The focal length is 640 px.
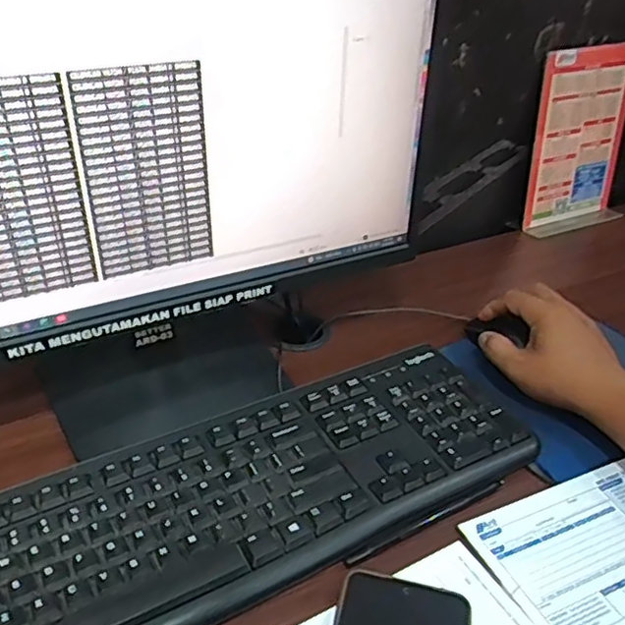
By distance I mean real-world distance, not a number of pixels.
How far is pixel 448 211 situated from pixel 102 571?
1.912ft

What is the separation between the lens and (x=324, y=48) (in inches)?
18.75

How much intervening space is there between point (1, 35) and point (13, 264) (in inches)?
5.64

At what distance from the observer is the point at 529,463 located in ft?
1.61

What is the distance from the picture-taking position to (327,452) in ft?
1.54

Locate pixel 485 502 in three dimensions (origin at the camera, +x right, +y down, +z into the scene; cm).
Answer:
(12.6, 13.8, 45.7)

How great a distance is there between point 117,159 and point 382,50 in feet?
0.71

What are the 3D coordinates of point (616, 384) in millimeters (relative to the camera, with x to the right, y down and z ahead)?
(234, 56, 493)

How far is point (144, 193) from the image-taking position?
0.46 m

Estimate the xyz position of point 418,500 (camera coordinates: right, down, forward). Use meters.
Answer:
(0.074, 0.133, 0.443)

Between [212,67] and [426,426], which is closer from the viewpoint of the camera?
[212,67]

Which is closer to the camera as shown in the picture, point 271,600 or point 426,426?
point 271,600

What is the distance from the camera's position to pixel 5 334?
17.93 inches

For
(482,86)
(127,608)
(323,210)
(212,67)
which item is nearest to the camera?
(127,608)

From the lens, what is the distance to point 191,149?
1.507ft

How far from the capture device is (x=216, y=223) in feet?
1.63

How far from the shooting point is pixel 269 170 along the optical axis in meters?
0.50

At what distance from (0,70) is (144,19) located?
0.09 m

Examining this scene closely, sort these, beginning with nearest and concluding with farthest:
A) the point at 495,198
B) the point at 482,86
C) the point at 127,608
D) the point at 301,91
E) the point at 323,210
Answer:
the point at 127,608 → the point at 301,91 → the point at 323,210 → the point at 482,86 → the point at 495,198

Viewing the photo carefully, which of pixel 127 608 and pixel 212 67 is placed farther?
pixel 212 67

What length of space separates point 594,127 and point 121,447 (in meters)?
0.68

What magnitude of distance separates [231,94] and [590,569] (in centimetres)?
40.5

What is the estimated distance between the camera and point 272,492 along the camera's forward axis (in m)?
0.44
